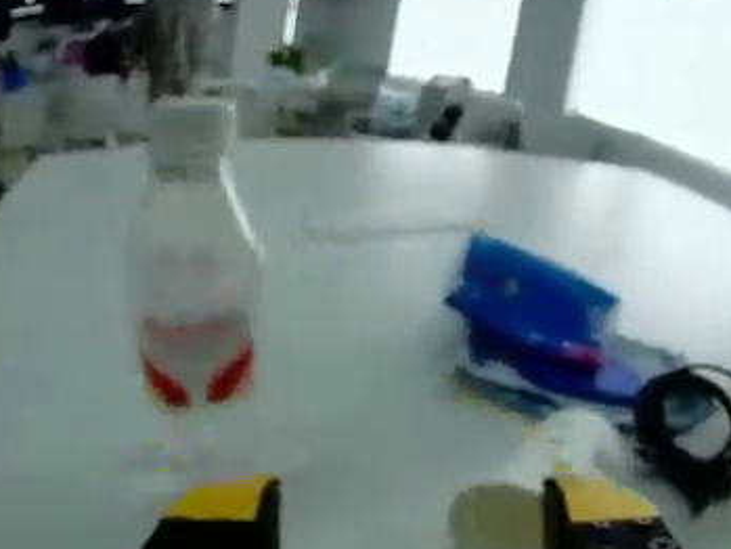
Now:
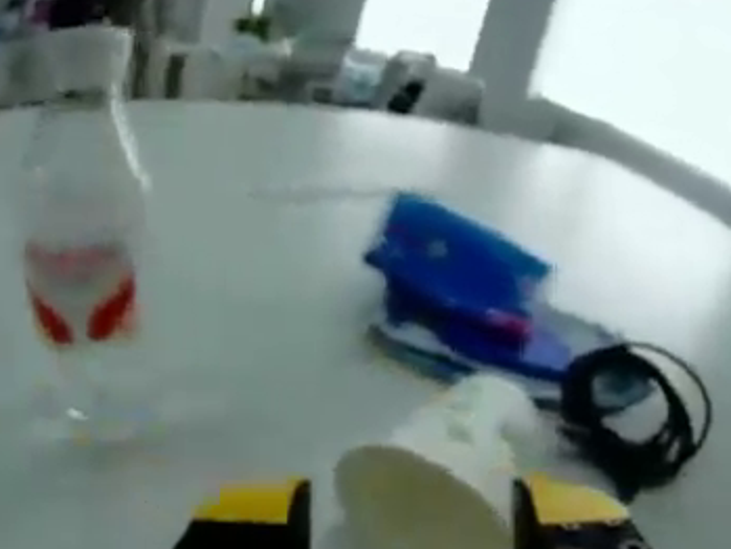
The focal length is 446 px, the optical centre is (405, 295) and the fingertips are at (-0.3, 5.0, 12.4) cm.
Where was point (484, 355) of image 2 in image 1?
[564, 387]
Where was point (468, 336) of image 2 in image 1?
[547, 370]
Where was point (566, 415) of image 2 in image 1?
[640, 437]
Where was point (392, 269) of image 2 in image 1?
[472, 310]
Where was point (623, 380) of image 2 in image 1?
[688, 401]
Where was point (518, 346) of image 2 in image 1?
[592, 375]
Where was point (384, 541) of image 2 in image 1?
out of view
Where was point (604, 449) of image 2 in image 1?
[675, 466]
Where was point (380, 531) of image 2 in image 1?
out of view
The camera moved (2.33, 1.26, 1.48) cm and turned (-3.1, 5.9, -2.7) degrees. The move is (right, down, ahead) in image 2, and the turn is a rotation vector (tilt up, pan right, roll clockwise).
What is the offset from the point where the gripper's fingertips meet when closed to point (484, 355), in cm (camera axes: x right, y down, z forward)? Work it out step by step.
Same point in image 1: (564, 387)
Lens distortion: too large to triangulate
Depth ~ 29.6 cm
Right of the camera ~ 5.4 cm
Down from the camera ~ 4.0 cm
From the fingertips = (right, down, depth) - fingertips = (5.4, 4.0, 29.6) - (-0.3, 5.0, 12.4) = (5.7, -1.0, 17.2) cm
If I closed now, would that point be between the fingertips? no
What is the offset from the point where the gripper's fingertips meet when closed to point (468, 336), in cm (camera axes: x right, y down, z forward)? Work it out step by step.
Same point in image 1: (547, 370)
Lens distortion: too large to triangulate
Depth ~ 30.4 cm
Right of the camera = (x - centre x) * depth / focal length = (468 - 405) * 30.4 / 446 = 4.3 cm
Down from the camera = (y - centre y) * depth / focal length = (336 - 295) * 30.4 / 446 = 2.8 cm
From the fingertips = (right, down, depth) - fingertips = (4.3, 2.8, 30.4) - (-0.3, 5.0, 12.4) = (4.6, -2.2, 18.0) cm
If I closed now, would that point be between the fingertips? no
